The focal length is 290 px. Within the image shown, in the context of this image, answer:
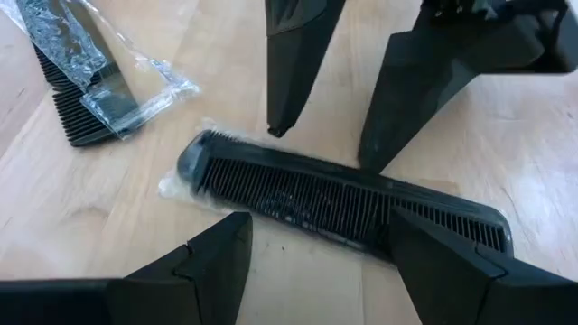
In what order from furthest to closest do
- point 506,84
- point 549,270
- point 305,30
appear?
point 506,84 → point 549,270 → point 305,30

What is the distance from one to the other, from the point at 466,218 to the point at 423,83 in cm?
5.2

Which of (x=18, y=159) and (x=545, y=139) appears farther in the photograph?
(x=545, y=139)

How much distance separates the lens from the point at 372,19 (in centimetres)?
16.7

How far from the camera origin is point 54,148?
10.3 cm

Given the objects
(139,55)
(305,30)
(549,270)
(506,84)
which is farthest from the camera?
(506,84)

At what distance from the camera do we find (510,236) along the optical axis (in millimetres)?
108

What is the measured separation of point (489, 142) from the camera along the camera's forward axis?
0.434ft

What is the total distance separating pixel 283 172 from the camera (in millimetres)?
108

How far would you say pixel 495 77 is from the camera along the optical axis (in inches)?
6.20

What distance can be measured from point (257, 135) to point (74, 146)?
0.07 metres

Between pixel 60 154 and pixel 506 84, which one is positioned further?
pixel 506 84

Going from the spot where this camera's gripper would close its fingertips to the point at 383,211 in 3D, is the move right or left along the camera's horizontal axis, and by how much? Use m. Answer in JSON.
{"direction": "right", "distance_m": 0.023}

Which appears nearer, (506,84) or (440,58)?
(440,58)

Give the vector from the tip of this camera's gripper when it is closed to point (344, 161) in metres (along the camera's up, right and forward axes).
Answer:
(0.021, 0.011, 0.007)

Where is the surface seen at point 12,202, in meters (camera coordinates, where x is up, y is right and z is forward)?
(-0.012, -0.089, 0.092)

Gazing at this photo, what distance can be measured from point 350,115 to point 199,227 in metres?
0.08

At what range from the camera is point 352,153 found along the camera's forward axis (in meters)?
0.12

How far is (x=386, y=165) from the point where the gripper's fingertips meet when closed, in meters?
0.04

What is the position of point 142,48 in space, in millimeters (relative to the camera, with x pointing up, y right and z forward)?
(53, -68, 132)

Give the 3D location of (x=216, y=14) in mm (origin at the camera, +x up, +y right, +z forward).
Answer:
(78, -39, 150)

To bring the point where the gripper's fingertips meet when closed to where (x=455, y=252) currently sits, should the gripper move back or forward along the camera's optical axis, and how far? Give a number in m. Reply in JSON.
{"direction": "back", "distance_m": 0.040}

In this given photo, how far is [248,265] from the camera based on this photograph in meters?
0.10

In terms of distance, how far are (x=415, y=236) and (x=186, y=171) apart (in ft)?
0.26

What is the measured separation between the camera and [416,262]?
0.09 meters

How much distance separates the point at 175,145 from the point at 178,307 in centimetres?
7.0

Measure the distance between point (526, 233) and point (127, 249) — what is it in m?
0.14
